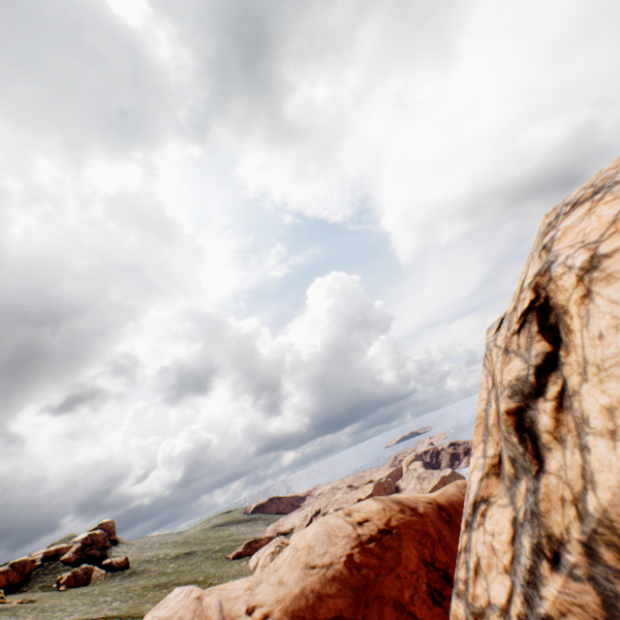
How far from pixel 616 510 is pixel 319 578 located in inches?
425

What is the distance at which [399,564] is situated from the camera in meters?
11.6

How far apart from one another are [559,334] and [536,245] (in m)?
3.09

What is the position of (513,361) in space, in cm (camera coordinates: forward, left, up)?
(720, -474, -120)

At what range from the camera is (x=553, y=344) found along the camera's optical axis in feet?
21.3

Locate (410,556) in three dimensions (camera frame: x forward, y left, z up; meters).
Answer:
(11.73, -3.80, -9.33)

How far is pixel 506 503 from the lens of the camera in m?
6.90

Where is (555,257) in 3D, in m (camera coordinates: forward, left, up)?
(6.77, -5.36, 1.15)

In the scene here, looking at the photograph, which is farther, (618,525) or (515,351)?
(515,351)

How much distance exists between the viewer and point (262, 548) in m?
75.9

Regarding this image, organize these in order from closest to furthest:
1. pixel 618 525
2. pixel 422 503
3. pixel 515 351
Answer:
pixel 618 525 → pixel 515 351 → pixel 422 503

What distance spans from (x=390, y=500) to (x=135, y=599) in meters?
69.6

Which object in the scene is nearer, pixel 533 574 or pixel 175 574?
pixel 533 574

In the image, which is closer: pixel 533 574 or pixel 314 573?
pixel 533 574

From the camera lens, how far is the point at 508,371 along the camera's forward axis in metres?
7.33

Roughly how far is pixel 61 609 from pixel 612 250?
264ft

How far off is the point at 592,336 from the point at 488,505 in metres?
4.64

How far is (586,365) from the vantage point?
18.2ft

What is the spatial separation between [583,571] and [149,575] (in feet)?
300

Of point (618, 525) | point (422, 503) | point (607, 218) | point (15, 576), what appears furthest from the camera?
point (15, 576)

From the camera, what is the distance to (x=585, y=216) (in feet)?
21.2

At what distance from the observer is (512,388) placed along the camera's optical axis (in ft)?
23.0

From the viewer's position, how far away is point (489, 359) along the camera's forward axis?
29.5 ft
